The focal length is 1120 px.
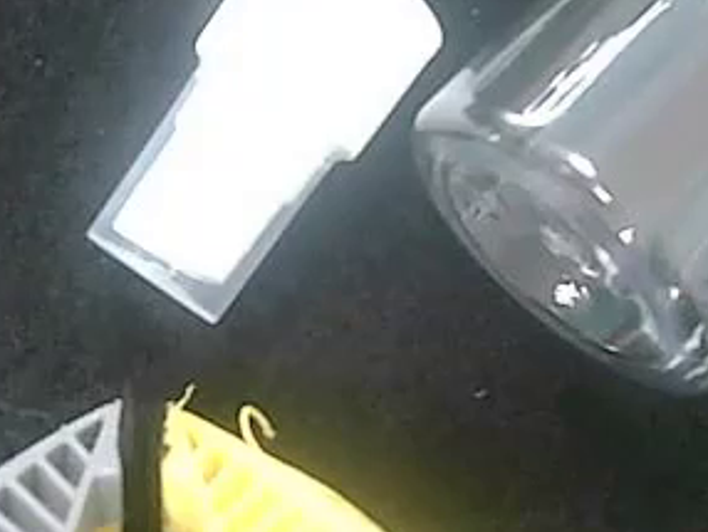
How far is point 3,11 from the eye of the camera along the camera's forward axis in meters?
0.135

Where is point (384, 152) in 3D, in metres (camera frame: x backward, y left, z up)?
(-0.141, -0.004, 0.014)

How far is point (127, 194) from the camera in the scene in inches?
5.30

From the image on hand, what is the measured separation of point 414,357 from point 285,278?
0.019 metres

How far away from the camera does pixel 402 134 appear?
0.142 metres

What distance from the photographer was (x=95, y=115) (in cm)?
13.5

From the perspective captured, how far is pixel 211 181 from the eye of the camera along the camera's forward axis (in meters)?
0.131

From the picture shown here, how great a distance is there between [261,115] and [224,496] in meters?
0.044

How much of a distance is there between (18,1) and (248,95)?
3.2 cm

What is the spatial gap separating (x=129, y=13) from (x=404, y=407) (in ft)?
0.193

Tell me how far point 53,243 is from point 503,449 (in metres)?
0.060

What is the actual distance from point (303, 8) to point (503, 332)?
0.047 m

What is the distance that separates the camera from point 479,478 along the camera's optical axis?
13.9 centimetres

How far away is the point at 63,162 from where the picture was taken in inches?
5.29

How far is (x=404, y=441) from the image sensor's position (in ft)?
0.453

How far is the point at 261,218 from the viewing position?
0.133m

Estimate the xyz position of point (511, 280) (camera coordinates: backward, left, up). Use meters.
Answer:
(-0.136, -0.019, -0.002)

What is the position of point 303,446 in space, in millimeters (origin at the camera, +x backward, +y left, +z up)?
(-136, 6, -22)
